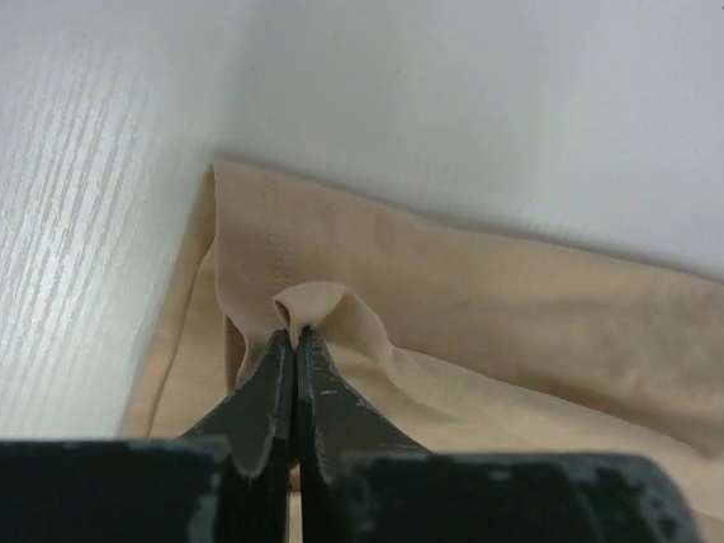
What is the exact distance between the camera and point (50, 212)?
0.167 meters

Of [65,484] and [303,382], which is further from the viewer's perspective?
[303,382]

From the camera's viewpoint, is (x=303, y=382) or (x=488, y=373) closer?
(x=303, y=382)

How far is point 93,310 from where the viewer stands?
180 millimetres

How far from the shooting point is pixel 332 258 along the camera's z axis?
0.195 meters

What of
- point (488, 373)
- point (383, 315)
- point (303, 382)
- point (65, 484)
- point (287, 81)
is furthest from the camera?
point (488, 373)

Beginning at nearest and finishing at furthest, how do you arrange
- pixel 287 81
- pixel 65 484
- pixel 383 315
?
pixel 65 484 → pixel 287 81 → pixel 383 315

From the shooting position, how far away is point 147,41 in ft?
0.533

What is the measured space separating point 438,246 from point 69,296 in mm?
132

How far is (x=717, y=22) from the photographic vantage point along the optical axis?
0.223 metres

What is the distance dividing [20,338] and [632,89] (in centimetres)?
24.1

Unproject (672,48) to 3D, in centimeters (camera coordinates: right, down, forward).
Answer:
(11.7, -8.4, 22.1)

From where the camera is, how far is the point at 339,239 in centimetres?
19.4

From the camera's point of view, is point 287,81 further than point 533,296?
No

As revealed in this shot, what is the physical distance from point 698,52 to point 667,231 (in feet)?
0.231

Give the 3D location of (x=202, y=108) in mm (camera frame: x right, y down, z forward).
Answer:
(-52, -53, 173)

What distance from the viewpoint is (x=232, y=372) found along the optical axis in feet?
0.645

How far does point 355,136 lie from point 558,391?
0.460 feet

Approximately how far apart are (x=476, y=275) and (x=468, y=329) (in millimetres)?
22

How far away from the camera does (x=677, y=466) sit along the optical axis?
0.271m

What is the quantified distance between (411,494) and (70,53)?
0.173 m

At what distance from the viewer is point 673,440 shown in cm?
26.7

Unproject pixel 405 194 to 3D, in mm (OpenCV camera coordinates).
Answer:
(15, -28, 203)
